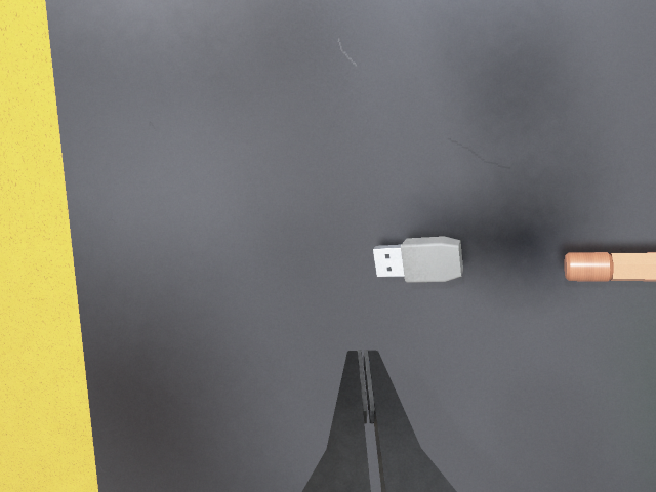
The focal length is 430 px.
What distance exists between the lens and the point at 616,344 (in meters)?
0.158

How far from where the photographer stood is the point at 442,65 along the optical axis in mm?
150

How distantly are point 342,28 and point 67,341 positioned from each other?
6.974 ft

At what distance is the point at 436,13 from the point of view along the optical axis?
146 mm

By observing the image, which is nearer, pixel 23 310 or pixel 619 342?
pixel 619 342

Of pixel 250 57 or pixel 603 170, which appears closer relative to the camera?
pixel 603 170

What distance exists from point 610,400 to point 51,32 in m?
0.292

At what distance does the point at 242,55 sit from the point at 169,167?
0.065 m

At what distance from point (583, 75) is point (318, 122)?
9.1 centimetres

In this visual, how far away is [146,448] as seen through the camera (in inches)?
11.36

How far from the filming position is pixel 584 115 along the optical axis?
13.9 centimetres

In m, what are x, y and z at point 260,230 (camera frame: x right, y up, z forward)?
(-0.031, 0.007, 0.199)

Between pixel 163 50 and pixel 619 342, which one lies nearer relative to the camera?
pixel 619 342

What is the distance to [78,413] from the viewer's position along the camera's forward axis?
79.83 inches

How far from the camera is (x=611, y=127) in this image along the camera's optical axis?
0.451ft

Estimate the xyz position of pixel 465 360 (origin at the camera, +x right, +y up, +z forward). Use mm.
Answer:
(57, -48, 182)

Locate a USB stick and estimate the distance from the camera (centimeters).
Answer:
(420, 259), 16.5 centimeters

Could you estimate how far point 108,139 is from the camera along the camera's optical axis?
0.709 feet
